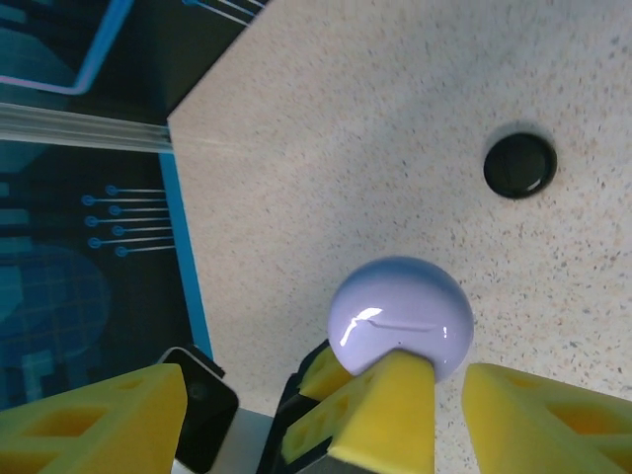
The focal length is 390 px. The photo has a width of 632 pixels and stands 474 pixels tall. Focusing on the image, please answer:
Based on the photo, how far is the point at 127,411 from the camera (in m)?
0.068

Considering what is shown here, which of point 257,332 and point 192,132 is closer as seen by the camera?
point 257,332

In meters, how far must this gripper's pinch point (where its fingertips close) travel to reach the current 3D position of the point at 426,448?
0.048

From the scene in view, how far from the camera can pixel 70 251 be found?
608 millimetres

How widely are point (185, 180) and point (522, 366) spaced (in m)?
0.570

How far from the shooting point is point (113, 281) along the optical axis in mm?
639

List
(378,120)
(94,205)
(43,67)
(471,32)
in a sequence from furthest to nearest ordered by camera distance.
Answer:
(94,205) → (43,67) → (378,120) → (471,32)

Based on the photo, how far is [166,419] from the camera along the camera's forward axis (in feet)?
0.274

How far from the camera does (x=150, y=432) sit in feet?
0.251

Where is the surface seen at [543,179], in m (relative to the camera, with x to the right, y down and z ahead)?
(0.158, -0.043, 0.269)

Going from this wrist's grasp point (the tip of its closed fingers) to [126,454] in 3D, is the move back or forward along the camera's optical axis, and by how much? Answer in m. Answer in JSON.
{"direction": "back", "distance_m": 0.025}

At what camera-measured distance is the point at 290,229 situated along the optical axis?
1.584 ft

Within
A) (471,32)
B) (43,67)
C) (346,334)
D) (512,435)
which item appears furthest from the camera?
(43,67)

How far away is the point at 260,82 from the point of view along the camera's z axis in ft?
1.660

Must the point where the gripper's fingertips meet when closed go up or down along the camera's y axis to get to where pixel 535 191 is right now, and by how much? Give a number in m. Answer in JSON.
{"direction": "up", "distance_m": 0.070}

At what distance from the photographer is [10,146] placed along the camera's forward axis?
0.588 meters

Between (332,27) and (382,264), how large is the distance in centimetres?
37.1

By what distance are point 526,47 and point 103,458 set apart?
0.344 meters

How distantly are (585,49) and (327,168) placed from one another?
0.248 metres

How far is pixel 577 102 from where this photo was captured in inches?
10.44

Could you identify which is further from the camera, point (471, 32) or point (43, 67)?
point (43, 67)

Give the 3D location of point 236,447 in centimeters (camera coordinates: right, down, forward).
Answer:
(-3.6, 9.3, 17.2)

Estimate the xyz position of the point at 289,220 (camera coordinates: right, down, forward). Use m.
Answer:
(-0.034, -0.025, 0.483)

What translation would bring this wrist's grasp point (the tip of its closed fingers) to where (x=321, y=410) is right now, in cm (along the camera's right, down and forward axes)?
(0.0, 2.7, 4.7)

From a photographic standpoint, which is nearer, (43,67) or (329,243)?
(329,243)

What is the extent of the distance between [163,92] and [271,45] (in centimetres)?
23.9

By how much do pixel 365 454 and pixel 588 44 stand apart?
0.297 meters
